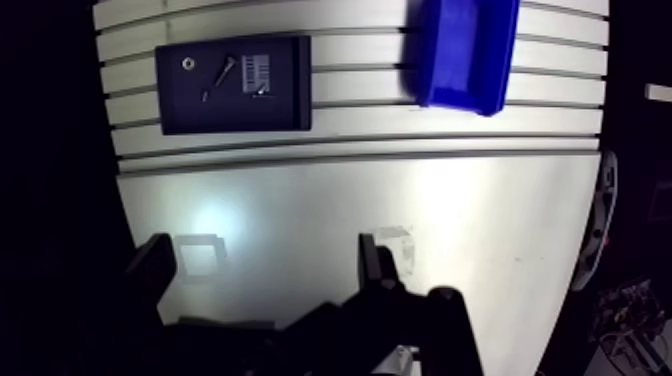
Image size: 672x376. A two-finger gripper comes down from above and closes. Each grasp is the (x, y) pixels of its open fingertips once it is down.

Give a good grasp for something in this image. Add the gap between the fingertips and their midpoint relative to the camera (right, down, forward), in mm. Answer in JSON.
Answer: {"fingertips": [[152, 102], [184, 93]], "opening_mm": 53, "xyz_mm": [-230, -141, 489]}

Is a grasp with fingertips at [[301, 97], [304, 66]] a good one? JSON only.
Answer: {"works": false, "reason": "too_narrow"}

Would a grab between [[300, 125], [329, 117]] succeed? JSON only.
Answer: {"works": false, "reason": "finger_hits_object"}

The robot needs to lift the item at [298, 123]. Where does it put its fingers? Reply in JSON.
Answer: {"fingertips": [[287, 82], [318, 81]]}

